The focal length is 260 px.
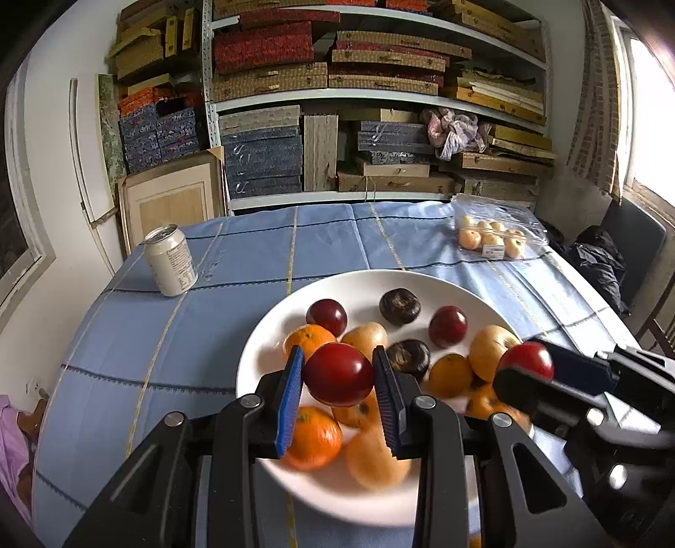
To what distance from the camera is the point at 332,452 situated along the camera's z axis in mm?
145

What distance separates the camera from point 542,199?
123.8 centimetres

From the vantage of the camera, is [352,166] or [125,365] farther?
[352,166]

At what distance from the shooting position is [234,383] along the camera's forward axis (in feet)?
0.723

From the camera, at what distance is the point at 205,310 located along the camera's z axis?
0.299 m

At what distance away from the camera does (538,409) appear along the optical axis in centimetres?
6.7

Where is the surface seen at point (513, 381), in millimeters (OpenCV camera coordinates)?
(70, 38, 82)

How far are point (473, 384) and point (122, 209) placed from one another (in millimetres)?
1570

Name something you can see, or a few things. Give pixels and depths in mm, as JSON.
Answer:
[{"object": "red plum", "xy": [340, 373], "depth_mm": 107}, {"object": "silver drink can", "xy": [171, 259], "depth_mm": 289}, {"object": "white plate", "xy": [262, 337], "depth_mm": 226}]

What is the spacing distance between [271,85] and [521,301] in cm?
121.0

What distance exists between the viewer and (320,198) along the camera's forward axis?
1.256 m

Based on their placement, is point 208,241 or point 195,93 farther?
point 195,93

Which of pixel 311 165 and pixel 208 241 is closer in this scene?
pixel 208 241

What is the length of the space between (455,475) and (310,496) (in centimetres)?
11.6

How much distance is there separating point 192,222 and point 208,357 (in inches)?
43.33

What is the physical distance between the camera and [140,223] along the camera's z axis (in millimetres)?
1038

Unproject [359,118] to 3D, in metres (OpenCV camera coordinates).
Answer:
(0.102, -0.835, 1.092)

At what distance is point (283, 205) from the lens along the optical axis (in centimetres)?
127.2
